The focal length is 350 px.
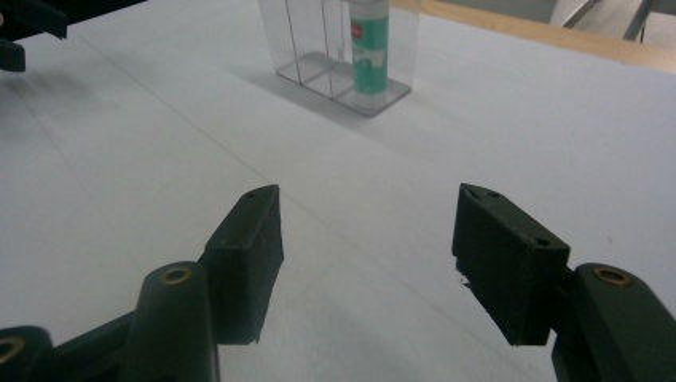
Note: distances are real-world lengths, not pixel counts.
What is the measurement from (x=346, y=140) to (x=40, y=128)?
27.9cm

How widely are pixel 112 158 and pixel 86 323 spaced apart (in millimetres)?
140

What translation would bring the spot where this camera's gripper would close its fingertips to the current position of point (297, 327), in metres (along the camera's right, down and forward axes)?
(-0.028, 0.059, 0.053)

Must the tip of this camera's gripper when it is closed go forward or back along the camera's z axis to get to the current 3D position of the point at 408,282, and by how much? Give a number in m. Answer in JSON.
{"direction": "forward", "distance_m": 0.065}

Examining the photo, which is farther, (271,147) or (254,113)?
(254,113)

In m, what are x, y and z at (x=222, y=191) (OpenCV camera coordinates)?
(-0.077, 0.001, 0.231)

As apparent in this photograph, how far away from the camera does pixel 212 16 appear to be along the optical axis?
0.468 metres

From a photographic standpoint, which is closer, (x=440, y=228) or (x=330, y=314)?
(x=330, y=314)

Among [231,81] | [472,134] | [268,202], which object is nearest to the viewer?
[268,202]

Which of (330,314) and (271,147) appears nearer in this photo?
(330,314)

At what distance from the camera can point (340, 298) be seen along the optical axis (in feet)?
0.569

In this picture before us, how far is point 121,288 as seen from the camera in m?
0.187

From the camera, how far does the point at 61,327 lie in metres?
0.175

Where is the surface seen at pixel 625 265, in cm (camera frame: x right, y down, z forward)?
(14.6, 3.8, 17.4)

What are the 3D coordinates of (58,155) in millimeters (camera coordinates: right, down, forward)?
(-225, -29, 277)

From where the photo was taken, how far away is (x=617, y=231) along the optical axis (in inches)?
7.40

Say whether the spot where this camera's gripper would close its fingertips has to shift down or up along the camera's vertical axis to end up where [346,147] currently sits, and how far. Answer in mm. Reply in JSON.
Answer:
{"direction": "up", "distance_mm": 38}

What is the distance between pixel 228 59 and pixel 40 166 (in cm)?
19.9

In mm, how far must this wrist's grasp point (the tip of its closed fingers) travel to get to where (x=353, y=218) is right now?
95

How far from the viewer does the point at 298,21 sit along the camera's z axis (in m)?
0.272

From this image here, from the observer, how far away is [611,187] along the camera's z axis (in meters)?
0.209

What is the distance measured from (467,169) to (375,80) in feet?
0.316

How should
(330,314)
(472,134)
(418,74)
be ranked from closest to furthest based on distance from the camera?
(330,314) → (472,134) → (418,74)

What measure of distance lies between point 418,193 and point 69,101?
349mm

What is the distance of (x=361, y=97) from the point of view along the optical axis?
27.7cm

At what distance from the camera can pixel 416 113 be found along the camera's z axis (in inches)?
10.77

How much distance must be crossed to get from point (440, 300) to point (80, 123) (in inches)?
13.17
